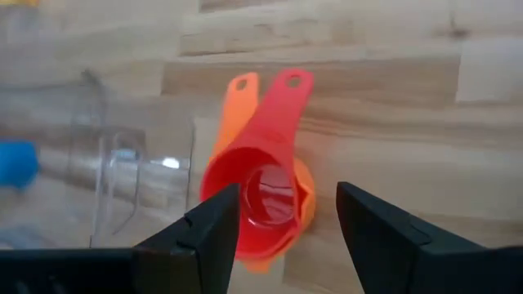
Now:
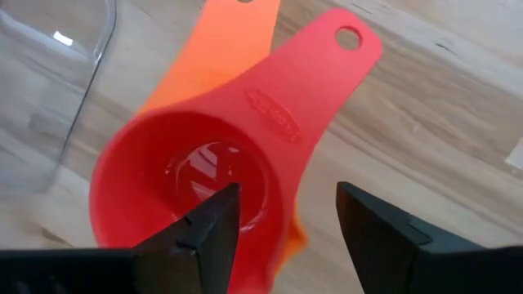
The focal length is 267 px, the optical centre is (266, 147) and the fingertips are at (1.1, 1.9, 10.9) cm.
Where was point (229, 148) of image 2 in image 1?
[268, 166]
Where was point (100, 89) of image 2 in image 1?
[195, 170]
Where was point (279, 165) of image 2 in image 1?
[281, 157]
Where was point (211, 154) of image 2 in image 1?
[264, 177]
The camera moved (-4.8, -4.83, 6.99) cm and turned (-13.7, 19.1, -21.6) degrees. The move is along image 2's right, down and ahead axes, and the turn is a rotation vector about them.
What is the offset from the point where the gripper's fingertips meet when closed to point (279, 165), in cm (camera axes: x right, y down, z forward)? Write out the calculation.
Match in image 1: (281, 157)
Lens distortion: small
With the camera's turn undone = (281, 157) rotated by (13.7, -19.1, 21.6) degrees = (199, 80)
Disparity in y = 80 - 165 = -85 px
Pixels from centre = 80 - 147 = -67 px
Depth = (focal length * move down - pixels from centre * move ahead) / disparity = (267 * (-4.83) - (-67) * 6.99) / (-85) = (-1289.61 - (-468.33)) / (-85) = -821.28 / (-85) = 9.7 cm
Right of the camera = (x - centre x) * depth / focal length = (279 - 266) * 9.7 / 267 = 0.5 cm
Down from the camera = (y - centre y) * depth / focal length = (165 - 147) * 9.7 / 267 = 0.7 cm
From the fingertips = (right, down, depth) - fingertips = (0.5, 0.7, 9.7) - (1.1, 1.9, 10.9) = (-0.6, -1.2, -1.2) cm
Between the fingers? maybe
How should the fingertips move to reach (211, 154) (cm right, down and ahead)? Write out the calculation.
Match in image 1: (264, 177)
Lens distortion: small
With the camera's turn undone = (264, 177) rotated by (13.7, -19.1, 21.6) degrees = (173, 93)
Disparity in y = 93 - 154 = -61 px
Pixels from centre = 93 - 147 = -54 px
Depth = (focal length * move down - pixels from centre * move ahead) / disparity = (267 * (-4.83) - (-54) * 6.99) / (-61) = (-1289.61 - (-377.46)) / (-61) = -912.15 / (-61) = 15.0 cm
Right of the camera = (x - centre x) * depth / focal length = (211 - 266) * 15.0 / 267 = -3.1 cm
Down from the camera = (y - centre y) * depth / focal length = (154 - 147) * 15.0 / 267 = 0.4 cm
From the fingertips = (right, down, depth) - fingertips = (-3.1, 0.4, 15.0) - (1.1, 1.9, 10.9) = (-4.2, -1.5, 4.1) cm
Between the fingers? no
